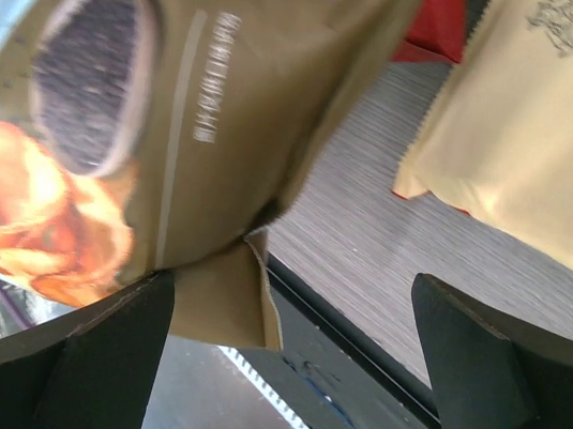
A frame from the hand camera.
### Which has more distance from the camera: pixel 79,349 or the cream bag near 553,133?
The cream bag near 553,133

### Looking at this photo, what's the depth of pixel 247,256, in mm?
Approximately 143mm

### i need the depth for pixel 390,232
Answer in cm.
Approximately 29.4cm

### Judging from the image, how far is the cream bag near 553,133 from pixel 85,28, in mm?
Approximately 162mm

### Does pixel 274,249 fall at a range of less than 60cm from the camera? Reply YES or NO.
YES

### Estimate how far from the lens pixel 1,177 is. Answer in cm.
Approximately 11.4cm

